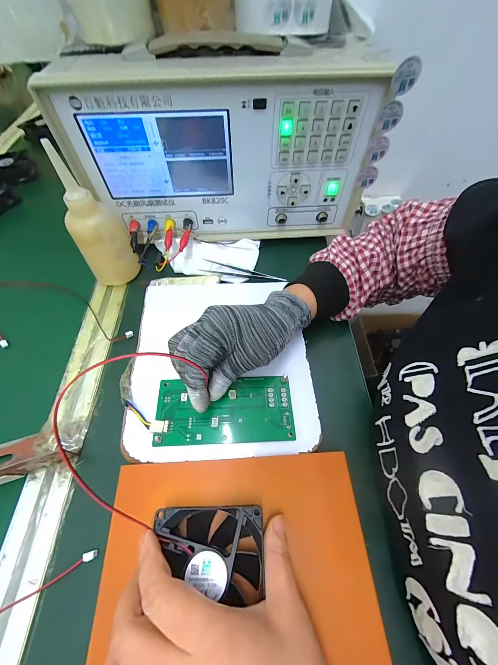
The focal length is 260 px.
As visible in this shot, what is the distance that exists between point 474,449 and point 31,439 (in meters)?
0.38

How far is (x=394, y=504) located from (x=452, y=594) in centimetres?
5.6

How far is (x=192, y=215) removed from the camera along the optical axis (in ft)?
1.21

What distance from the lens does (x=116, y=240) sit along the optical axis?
12.84 inches

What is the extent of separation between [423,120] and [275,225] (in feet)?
0.97

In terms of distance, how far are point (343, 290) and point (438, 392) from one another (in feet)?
0.47

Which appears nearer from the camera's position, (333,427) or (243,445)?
(243,445)

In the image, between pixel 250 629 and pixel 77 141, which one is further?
pixel 77 141

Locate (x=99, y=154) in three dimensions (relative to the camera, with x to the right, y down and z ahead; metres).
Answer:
(-0.171, -0.203, 0.300)

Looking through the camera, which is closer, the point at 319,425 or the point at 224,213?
the point at 319,425

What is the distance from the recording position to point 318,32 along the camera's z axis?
0.937 feet

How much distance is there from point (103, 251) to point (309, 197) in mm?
273

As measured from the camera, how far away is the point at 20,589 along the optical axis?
20.8 centimetres

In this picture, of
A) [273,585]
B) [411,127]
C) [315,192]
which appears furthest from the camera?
[411,127]

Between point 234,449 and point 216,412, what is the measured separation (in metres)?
0.04

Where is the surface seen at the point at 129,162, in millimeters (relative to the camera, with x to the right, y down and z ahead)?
(-140, -199, 308)

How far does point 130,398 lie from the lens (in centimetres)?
26.3

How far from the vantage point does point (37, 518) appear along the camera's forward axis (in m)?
0.23

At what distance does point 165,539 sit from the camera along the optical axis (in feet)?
0.62

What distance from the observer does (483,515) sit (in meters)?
0.15

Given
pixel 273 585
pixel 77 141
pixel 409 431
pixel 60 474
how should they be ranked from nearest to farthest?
pixel 273 585 < pixel 409 431 < pixel 60 474 < pixel 77 141

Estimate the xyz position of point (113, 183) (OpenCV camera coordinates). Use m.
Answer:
(-0.168, -0.185, 0.326)

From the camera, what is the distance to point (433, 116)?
40.4cm
